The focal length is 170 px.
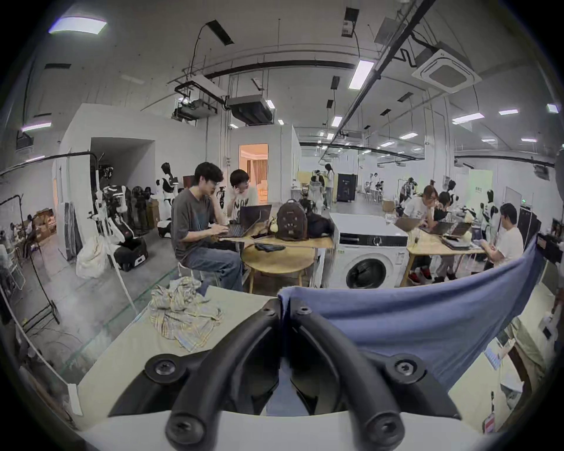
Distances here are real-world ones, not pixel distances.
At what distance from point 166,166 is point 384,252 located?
12.275ft

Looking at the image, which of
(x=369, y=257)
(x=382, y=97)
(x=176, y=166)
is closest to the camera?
(x=369, y=257)

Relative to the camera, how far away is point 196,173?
4.025ft

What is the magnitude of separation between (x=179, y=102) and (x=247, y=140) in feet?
9.307

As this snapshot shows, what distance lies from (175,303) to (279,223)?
0.856m

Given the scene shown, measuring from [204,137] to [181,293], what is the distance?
5.936 metres

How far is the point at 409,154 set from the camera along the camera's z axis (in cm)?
591.8

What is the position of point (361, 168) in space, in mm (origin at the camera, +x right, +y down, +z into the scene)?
(3781, -2731, 7107)

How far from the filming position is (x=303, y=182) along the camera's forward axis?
6.397 meters

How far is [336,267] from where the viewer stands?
3.936 feet

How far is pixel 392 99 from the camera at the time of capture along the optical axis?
15.440 feet

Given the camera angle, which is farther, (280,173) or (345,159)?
(345,159)

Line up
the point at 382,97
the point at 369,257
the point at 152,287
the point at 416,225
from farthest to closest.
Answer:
the point at 382,97, the point at 152,287, the point at 416,225, the point at 369,257

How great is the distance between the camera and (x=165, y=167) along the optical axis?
2691 mm

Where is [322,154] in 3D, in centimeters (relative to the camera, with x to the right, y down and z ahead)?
(188.9, -335.9, 723.7)

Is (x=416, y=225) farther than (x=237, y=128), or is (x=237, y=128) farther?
(x=237, y=128)

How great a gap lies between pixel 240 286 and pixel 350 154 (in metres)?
7.777

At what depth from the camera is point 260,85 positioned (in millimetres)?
4818

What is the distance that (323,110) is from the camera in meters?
6.355

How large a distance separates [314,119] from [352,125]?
1.929 metres

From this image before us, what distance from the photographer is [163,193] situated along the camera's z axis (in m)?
2.837

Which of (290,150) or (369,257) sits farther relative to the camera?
(290,150)

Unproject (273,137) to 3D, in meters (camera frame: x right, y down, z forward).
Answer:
(-0.299, -3.139, 5.429)
